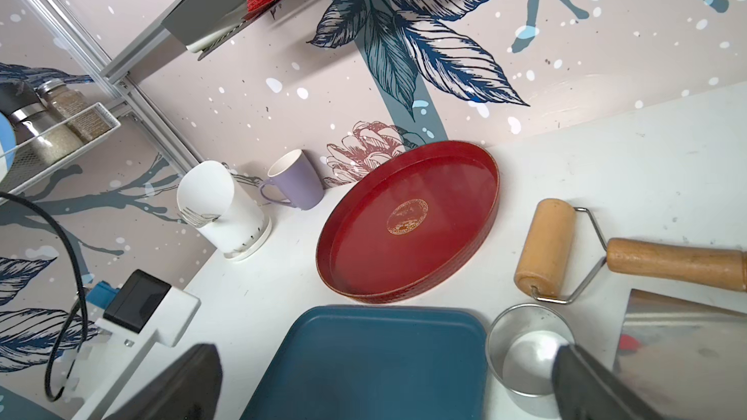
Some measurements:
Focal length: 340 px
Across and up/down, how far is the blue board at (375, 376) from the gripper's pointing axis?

1.2 cm left, 24.5 cm down

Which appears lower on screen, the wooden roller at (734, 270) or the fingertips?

the fingertips

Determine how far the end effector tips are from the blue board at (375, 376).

around 29.2 cm

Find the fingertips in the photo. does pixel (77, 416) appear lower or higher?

lower

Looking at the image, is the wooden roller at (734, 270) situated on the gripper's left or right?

right

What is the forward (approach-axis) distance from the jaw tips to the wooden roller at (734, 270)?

around 12.8 cm

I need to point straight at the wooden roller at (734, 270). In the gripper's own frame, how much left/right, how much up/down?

24.9 cm right, 8.4 cm down

